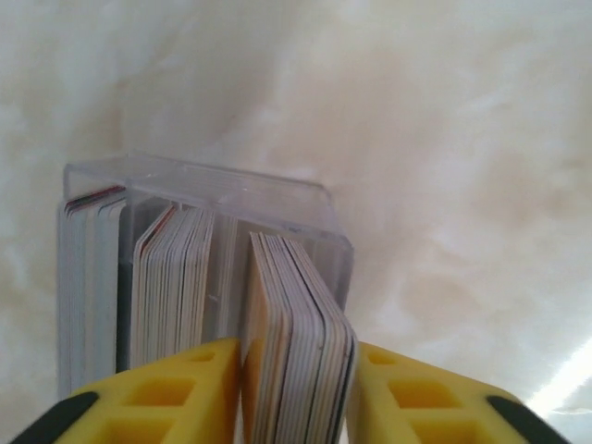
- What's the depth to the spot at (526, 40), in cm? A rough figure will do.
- 11 cm
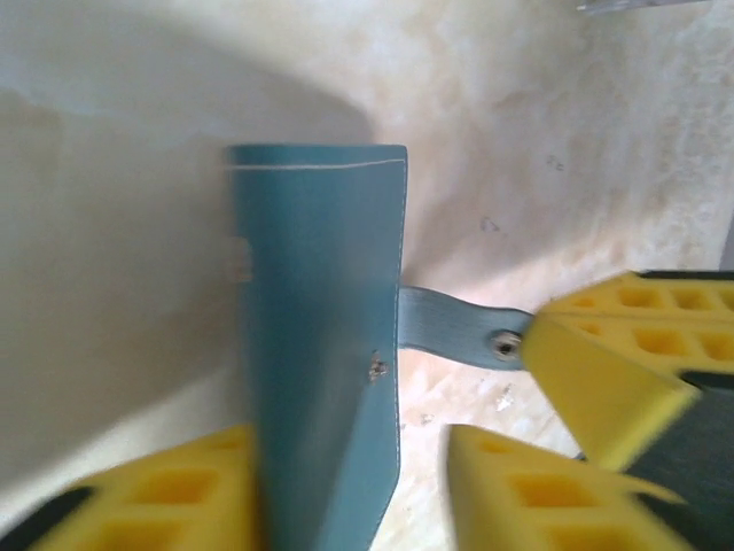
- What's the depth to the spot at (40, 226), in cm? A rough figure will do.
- 8 cm
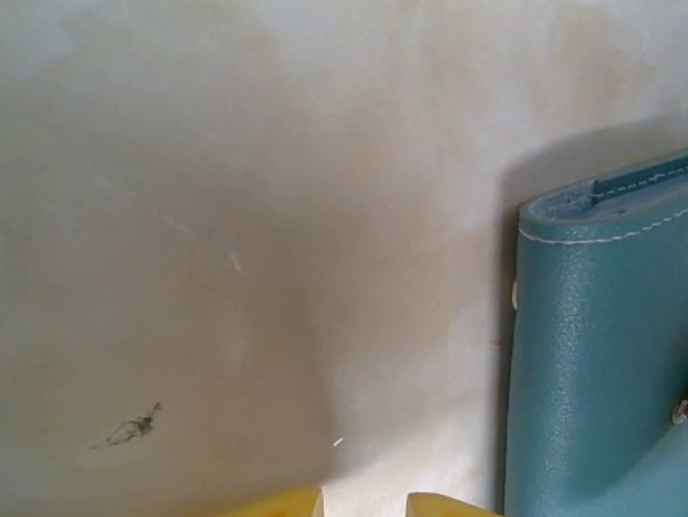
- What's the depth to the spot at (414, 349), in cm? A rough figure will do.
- 10 cm
